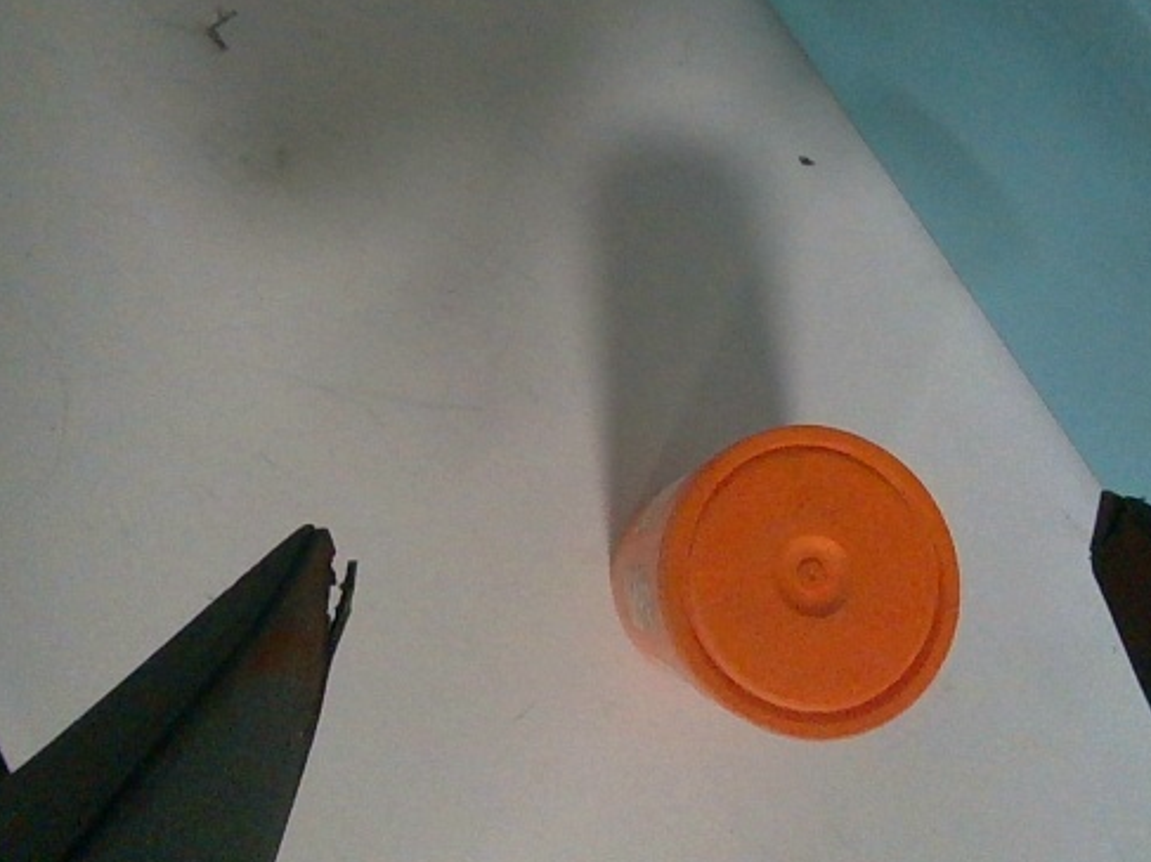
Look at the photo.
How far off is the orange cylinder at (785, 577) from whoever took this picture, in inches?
roughly 5.4 inches

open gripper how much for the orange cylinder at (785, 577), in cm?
roughly 4.7 centimetres

